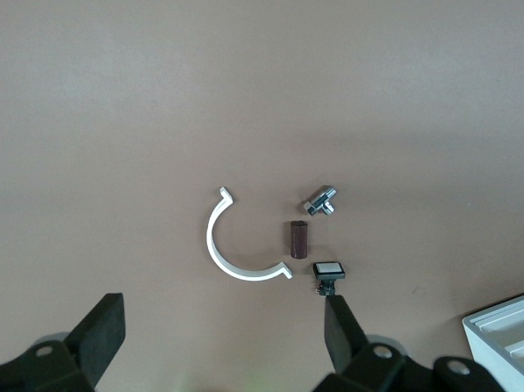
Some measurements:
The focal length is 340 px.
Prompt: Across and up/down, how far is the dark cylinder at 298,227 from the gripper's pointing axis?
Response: 9.9 centimetres to the right, then 4.6 centimetres down

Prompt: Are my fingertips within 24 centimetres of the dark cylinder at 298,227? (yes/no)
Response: no

